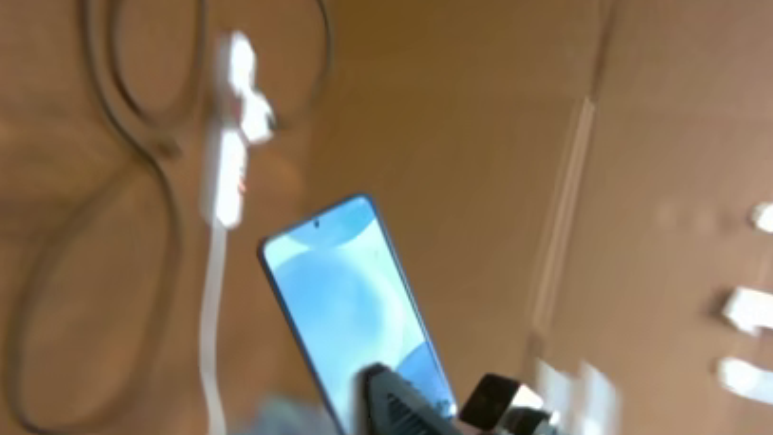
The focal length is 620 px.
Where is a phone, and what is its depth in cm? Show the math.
Pixel: (331, 263)
Edges: (302, 351), (415, 301)
Size in the image = √((415 − 302)² + (351 − 301)²) = 124 px
Physical size ≈ 7.5 cm
Distance from the camera = focal length × physical size / size in the image = 620 × 7.5 / 124 = 37.5 cm
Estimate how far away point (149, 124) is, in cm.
57.5
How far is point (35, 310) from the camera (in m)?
0.474
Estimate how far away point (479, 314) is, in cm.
105.0
